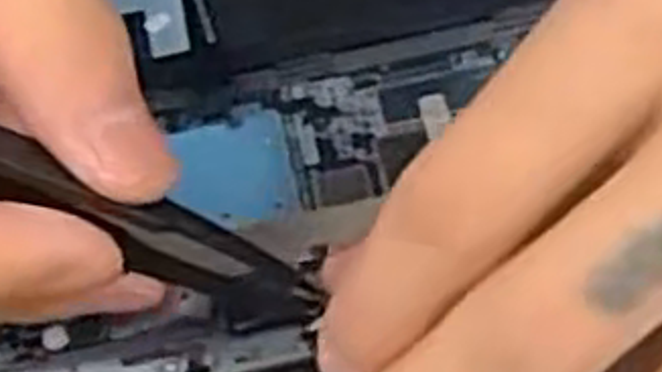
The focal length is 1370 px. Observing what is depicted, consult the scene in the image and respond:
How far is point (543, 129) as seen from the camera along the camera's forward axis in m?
0.192

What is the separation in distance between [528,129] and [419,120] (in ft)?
0.239

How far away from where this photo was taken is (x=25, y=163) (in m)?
0.204

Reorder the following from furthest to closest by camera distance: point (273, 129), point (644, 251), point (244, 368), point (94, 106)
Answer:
1. point (273, 129)
2. point (244, 368)
3. point (94, 106)
4. point (644, 251)

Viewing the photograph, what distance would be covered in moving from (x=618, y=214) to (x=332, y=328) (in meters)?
0.061

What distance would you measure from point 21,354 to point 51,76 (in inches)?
2.57

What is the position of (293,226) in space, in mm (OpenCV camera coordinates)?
(-7, 8, 257)

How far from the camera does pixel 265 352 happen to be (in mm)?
243

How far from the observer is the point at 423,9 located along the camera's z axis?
280 mm

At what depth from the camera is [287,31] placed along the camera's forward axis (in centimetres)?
27.9

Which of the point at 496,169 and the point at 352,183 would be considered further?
the point at 352,183

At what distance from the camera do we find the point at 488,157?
196 millimetres

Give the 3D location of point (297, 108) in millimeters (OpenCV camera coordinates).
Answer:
(-7, -15, 270)

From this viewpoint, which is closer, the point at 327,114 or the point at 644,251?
the point at 644,251

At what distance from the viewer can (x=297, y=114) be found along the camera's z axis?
0.269m

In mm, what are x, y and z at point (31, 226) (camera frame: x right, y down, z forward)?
(-43, 6, 199)

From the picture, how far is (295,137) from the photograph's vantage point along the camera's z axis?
26.7 centimetres

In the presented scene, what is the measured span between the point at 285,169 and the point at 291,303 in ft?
0.097

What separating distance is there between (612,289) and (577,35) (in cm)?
3.6

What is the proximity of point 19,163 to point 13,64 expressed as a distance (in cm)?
1.6

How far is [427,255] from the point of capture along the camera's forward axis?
0.201 meters

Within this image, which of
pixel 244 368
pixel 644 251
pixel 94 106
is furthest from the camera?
pixel 244 368
